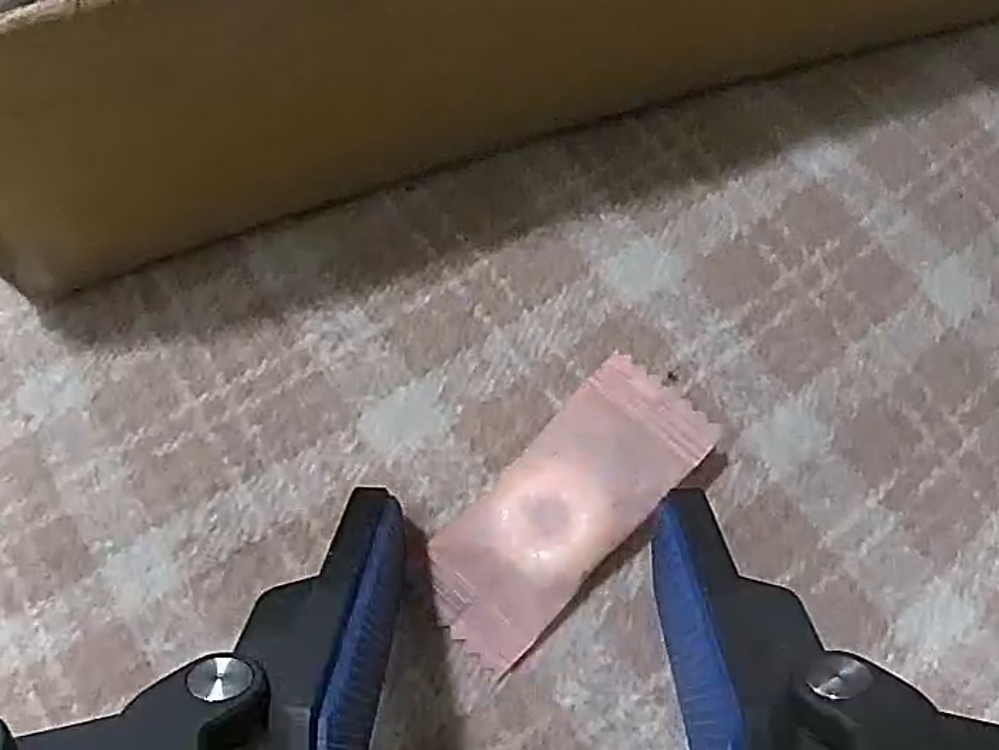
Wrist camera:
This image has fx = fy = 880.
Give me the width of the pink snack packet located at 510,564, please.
2.0 centimetres
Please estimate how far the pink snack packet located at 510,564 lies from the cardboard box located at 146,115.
8.4 centimetres
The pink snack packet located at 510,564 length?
5.0 centimetres
